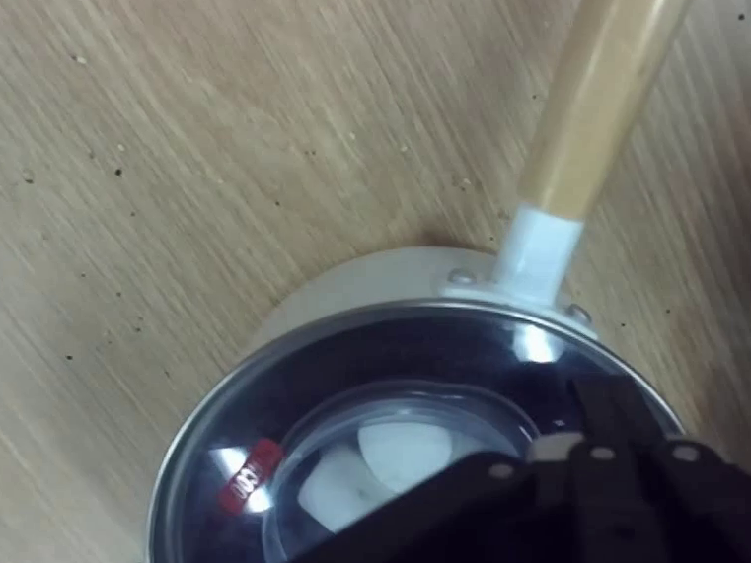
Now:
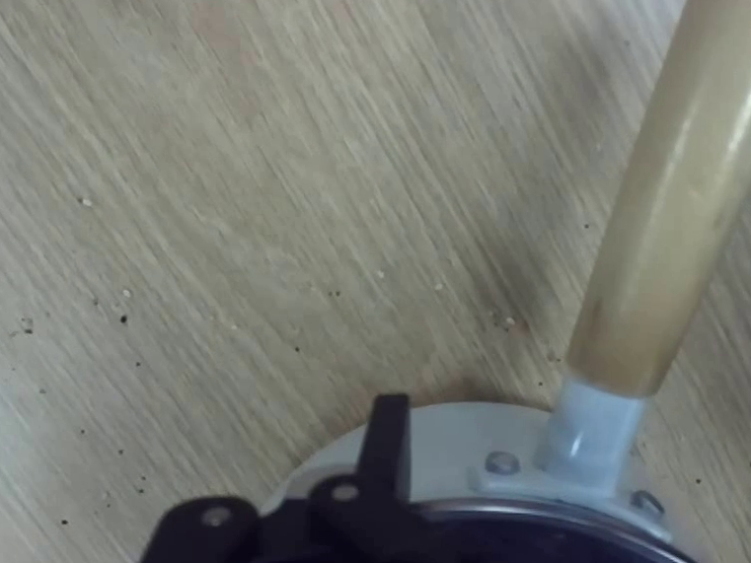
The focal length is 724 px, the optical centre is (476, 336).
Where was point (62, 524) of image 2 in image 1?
[67, 359]
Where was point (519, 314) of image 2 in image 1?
[474, 175]
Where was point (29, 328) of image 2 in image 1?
[30, 179]
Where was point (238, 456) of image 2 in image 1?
[225, 299]
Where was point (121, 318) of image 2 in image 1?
[116, 171]
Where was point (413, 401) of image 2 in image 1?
[382, 249]
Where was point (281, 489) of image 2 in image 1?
[263, 327]
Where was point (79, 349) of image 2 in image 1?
[77, 199]
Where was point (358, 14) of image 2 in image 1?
out of view
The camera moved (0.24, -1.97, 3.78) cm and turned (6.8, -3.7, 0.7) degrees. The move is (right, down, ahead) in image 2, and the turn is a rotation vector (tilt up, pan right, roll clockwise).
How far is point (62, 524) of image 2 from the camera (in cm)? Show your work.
In image 1: (67, 359)
Lens distortion: small
With the camera's turn undone = (67, 359) rotated by (-6.8, 3.7, -0.7) degrees = (123, 448)
Disparity in y = 448 - 524 = -76 px
Pixels from centre = 448 - 336 = 112 px
Depth = (focal length * move down - pixels from centre * move ahead) / disparity = (724 * (-1.97) - 112 * 3.78) / (-76) = (-1426.28 - 423.36) / (-76) = -1849.64 / (-76) = 24.3 cm
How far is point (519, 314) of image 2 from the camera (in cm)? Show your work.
In image 1: (474, 175)
Lens distortion: small
With the camera's turn undone = (474, 175) rotated by (-6.8, 3.7, -0.7) degrees = (519, 263)
Disparity in y = 263 - 314 = -51 px
Pixels from centre = 263 - 336 = -73 px
Depth = (focal length * move down - pixels from centre * move ahead) / disparity = (724 * (-1.97) - (-73) * 3.78) / (-51) = (-1426.28 - (-275.94)) / (-51) = -1150.34 / (-51) = 22.6 cm
